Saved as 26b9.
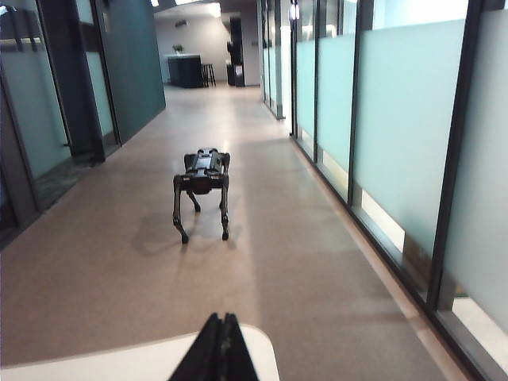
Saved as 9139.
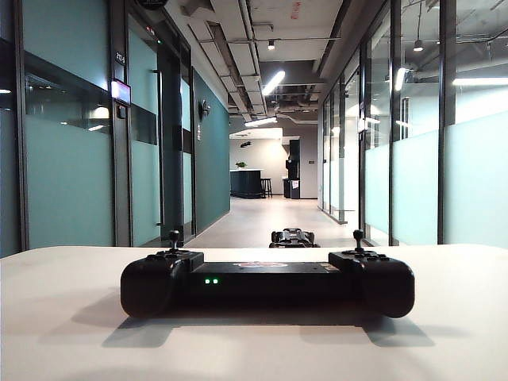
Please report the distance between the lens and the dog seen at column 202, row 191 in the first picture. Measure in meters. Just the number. 2.31
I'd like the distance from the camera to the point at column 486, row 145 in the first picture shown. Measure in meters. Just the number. 1.22
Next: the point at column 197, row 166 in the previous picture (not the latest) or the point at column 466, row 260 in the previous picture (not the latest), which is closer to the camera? point at column 466, row 260 in the previous picture (not the latest)
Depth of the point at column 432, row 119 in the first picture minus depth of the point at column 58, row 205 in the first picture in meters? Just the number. -1.56
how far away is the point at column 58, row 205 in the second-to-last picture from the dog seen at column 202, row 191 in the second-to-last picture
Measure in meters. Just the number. 1.60
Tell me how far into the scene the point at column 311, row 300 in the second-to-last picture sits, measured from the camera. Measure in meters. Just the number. 1.81
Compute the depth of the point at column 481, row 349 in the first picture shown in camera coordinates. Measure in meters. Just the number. 1.39
